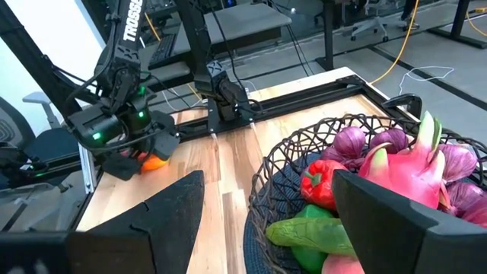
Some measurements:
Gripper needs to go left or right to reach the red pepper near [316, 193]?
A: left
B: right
B
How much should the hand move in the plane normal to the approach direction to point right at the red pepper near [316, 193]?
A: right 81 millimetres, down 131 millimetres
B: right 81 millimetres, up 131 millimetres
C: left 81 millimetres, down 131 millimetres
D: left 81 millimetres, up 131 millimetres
A
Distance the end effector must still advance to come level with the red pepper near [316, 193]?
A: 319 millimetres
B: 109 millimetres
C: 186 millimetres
C
